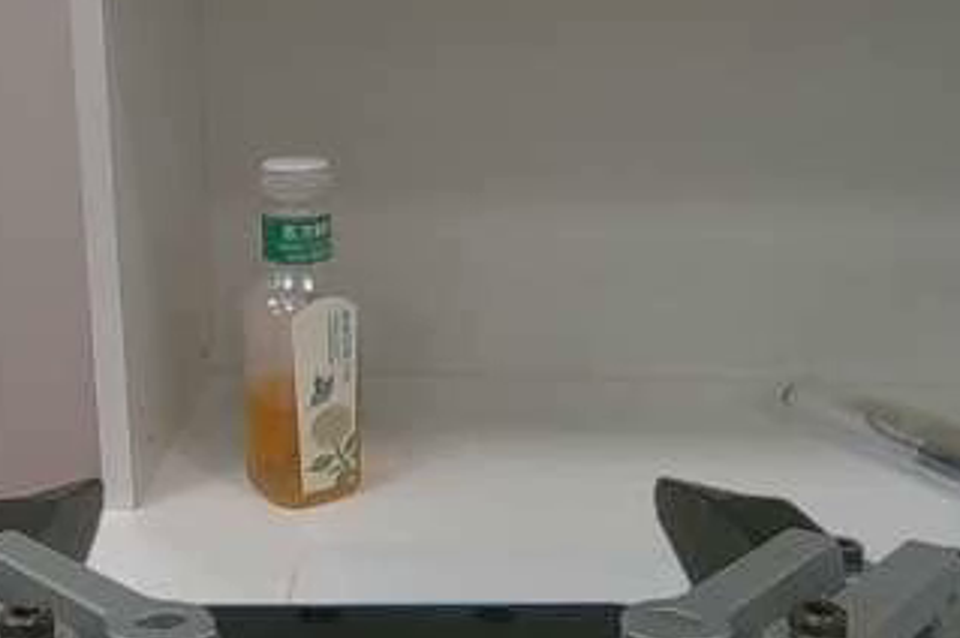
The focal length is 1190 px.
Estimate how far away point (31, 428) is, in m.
0.972
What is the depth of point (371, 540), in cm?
66.4
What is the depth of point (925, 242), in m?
0.849
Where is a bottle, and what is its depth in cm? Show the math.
Location: (299, 326)
Edge pixels: (296, 157), (304, 506)
Apparent span = sqrt((304 - 296)^2 + (506 - 157)^2) = 349 px
True span ≈ 20.5 cm
Distance = focal length * true span / apparent span = 1190 * 20.5 / 349 = 69.9 cm
